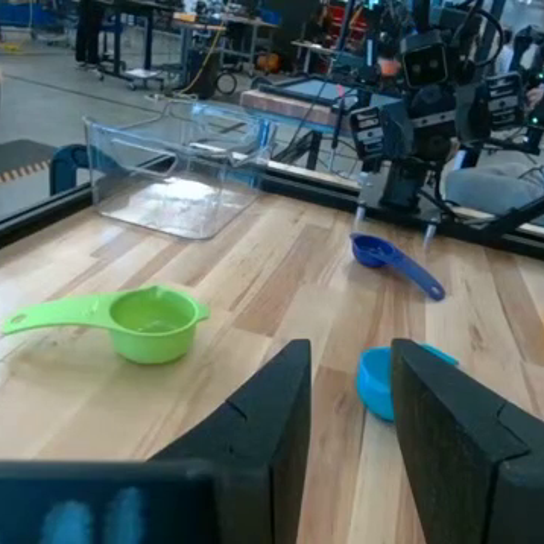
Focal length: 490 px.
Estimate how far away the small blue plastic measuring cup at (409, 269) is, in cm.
56.9
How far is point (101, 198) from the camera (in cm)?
55.8
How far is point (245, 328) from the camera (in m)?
0.42
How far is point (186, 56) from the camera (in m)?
4.32
